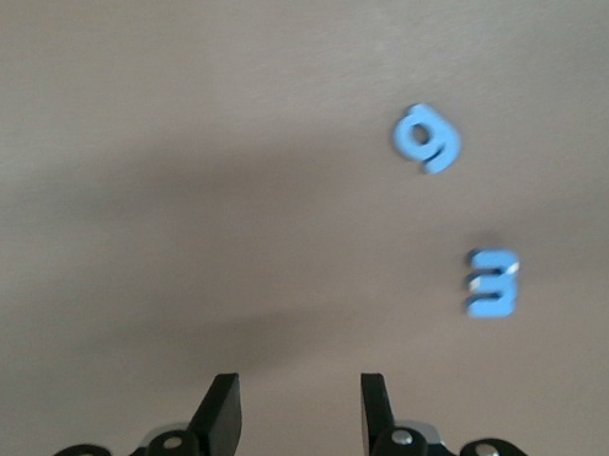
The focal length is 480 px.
<question>Is the point at [92, 32] less than 300 millimeters from the camera?</question>
<answer>Yes.</answer>
<question>Is the point at [115, 133] less than 100 millimeters from the camera?</question>
<answer>No.</answer>
<question>Is the point at [546, 58] less than 100 millimeters from the camera?</question>
<answer>No.</answer>
<question>Is the point at [51, 31] less than 100 millimeters from the camera?</question>
<answer>No.</answer>
<question>Is the point at [406, 148] less than 300 millimeters from the camera?</question>
<answer>Yes.</answer>
<question>Is the point at [33, 172] less than 200 millimeters from the camera?</question>
<answer>No.</answer>
<question>Does the point at [49, 203] fall at a range of less than 180 millimeters from the camera?</question>
<answer>No.</answer>
<question>How far is the point at [115, 133] from the point at [33, 172]?</question>
<answer>About 46 millimeters.</answer>
